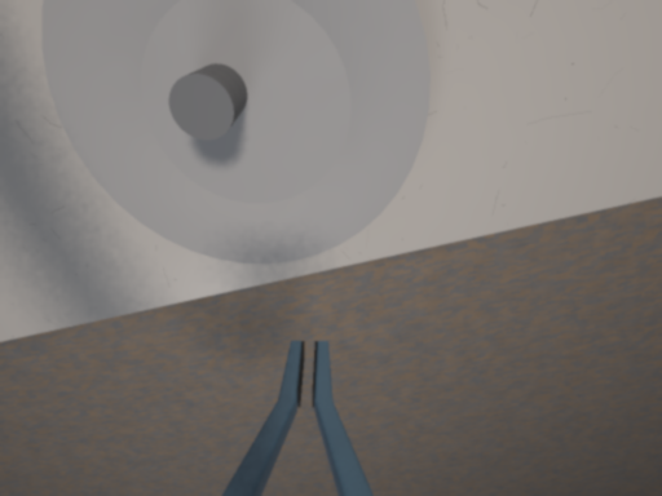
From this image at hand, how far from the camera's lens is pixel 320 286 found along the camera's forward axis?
3.757 ft

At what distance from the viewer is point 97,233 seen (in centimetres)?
32.3

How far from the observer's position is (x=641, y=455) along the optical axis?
72.60 inches

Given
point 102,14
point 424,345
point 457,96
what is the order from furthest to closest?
point 424,345, point 457,96, point 102,14

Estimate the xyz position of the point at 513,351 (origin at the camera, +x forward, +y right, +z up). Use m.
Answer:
(1.360, 0.698, -0.397)

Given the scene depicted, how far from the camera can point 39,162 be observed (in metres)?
0.286

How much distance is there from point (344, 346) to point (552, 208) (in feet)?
3.495

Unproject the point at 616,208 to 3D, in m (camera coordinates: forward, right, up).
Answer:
(1.035, 0.828, 0.115)

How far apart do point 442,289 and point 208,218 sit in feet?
3.290

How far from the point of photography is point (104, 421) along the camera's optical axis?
4.890ft

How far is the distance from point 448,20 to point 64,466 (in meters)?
2.280

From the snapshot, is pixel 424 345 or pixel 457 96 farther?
pixel 424 345

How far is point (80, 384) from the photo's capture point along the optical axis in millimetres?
1355

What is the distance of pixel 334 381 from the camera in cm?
141.1

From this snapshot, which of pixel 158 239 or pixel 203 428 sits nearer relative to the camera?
pixel 158 239

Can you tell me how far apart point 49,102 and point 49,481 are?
88.51 inches

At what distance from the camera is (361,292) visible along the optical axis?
116.7 centimetres
